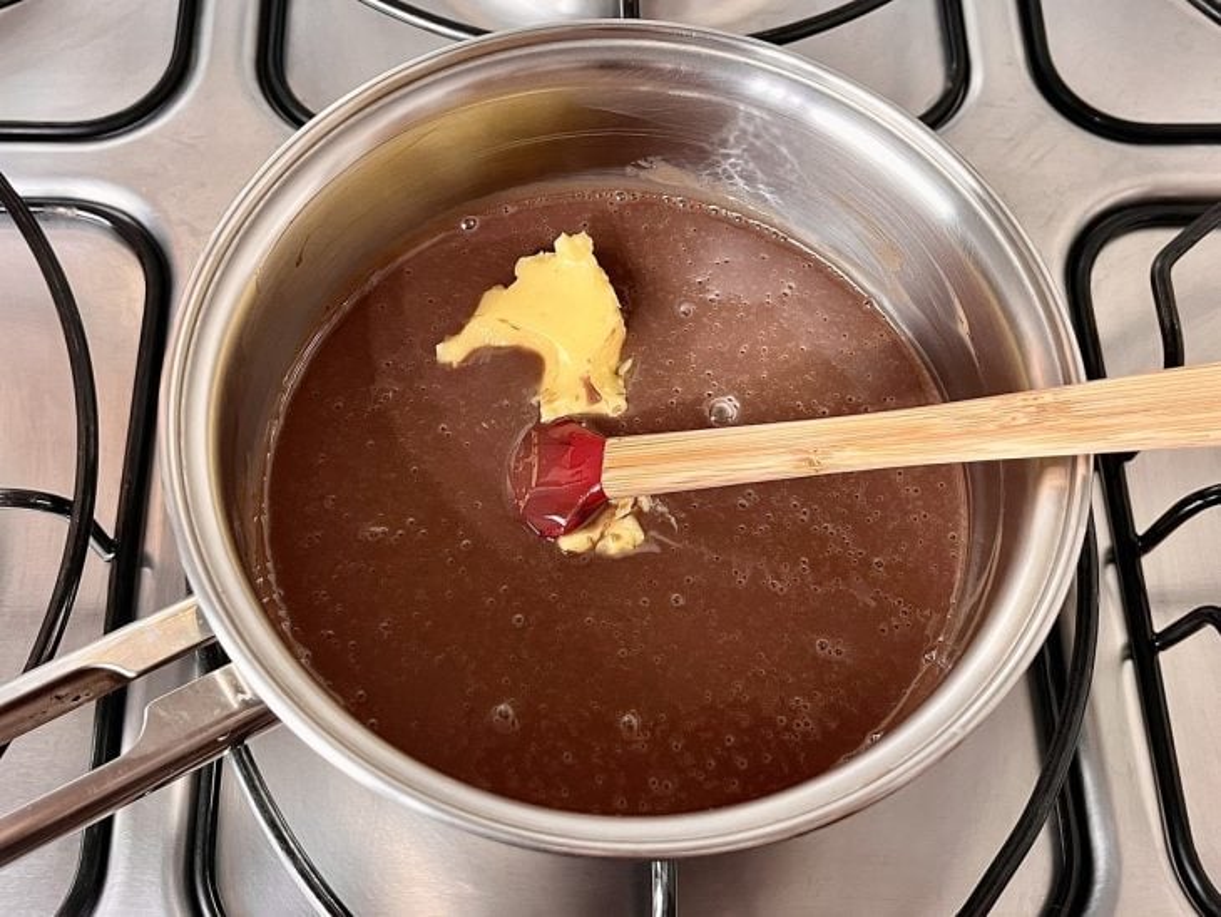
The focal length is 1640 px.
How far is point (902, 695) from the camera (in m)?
0.394
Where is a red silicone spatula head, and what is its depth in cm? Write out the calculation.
Pixel: (557, 477)
Edges: (547, 537), (566, 420)
Span in pixels = √((566 - 547)² + (537 - 420)²) = 119 px
Physical span ≈ 2.8 cm
Distance from the camera = focal length · physical span / span in pixels = 1640 · 2.8 / 119 = 38.6 cm
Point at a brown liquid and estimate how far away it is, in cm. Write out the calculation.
Pixel: (636, 628)
Edges: (270, 482), (957, 573)
Span in pixels = √((957 - 270)² + (573 - 482)²) = 693 px
Physical span ≈ 17.0 cm
Distance from the camera = focal length · physical span / span in pixels = 1640 · 17.0 / 693 = 40.2 cm
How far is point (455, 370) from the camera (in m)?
0.421
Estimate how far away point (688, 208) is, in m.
0.450
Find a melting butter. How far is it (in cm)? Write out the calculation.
Pixel: (567, 353)
Edges: (534, 256), (621, 554)
Span in pixels = √((621 - 534)² + (554 - 256)²) = 310 px
Physical span ≈ 7.9 cm
Distance from the camera = focal length · physical span / span in pixels = 1640 · 7.9 / 310 = 41.8 cm
